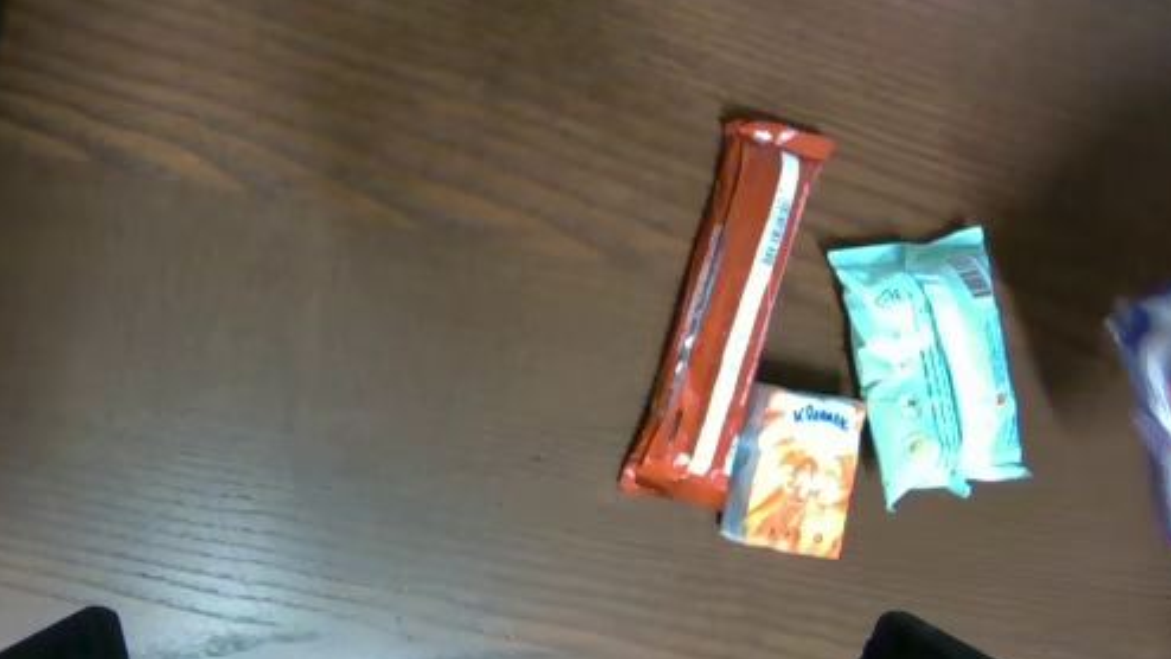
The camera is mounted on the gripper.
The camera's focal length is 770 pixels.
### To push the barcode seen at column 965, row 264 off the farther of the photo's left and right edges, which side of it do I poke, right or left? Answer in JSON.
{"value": "right"}

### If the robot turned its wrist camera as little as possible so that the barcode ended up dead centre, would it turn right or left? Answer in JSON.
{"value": "right"}

